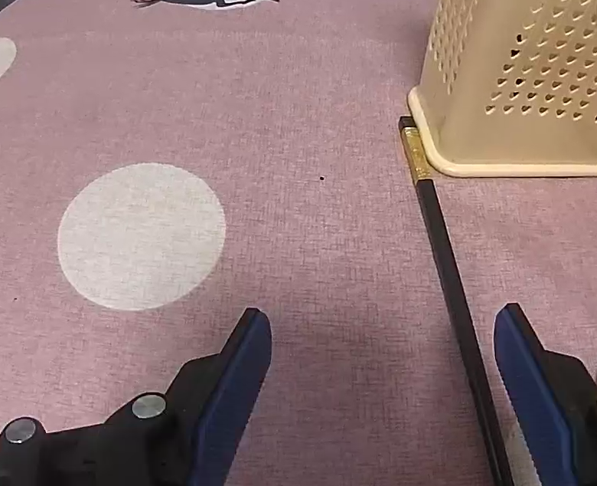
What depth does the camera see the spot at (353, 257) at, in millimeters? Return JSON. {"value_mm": 176}
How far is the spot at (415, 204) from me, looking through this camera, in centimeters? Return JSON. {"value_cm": 19.1}
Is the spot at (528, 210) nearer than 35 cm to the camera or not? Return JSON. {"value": true}
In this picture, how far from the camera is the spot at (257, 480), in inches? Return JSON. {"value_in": 5.1}
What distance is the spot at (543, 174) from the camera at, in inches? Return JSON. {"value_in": 7.9}
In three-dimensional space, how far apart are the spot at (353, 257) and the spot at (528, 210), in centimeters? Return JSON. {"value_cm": 8.5}
